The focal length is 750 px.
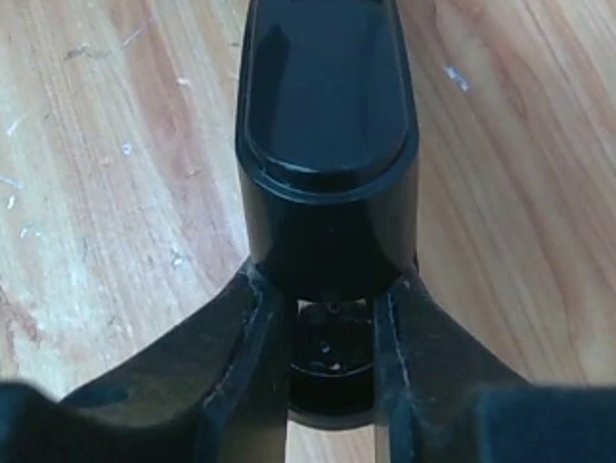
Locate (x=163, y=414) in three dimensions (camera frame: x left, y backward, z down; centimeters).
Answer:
(1.3, -7.0, 1.6)

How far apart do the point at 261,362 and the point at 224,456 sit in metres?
0.023

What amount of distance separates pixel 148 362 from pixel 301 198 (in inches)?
1.32

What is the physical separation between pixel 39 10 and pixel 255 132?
17.2cm

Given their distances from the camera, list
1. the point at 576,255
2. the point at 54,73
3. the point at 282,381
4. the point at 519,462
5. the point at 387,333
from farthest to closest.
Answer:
the point at 54,73
the point at 576,255
the point at 282,381
the point at 387,333
the point at 519,462

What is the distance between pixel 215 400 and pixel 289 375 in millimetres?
55

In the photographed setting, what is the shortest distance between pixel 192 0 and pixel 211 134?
46 millimetres

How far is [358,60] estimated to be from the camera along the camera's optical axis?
11.8 centimetres

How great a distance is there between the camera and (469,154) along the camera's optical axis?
0.691ft

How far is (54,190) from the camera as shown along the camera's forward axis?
237 mm

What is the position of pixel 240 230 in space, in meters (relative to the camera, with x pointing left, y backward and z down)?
(0.020, -0.222, -0.001)

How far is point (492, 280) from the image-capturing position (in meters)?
0.204

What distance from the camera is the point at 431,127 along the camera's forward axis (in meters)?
0.214

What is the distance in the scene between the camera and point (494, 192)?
20.7 centimetres

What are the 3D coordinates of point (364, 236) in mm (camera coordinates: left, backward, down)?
(-9, -114, 1)

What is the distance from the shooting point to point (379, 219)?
0.371 feet

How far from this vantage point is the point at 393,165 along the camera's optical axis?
11.1 cm

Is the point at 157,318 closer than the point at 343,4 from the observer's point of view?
No

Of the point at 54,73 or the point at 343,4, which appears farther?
the point at 54,73

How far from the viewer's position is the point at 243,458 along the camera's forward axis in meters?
0.085

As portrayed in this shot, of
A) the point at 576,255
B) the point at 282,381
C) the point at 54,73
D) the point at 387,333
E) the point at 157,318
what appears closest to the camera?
the point at 387,333

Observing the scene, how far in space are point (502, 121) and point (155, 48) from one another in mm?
111

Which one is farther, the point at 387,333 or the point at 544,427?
the point at 387,333
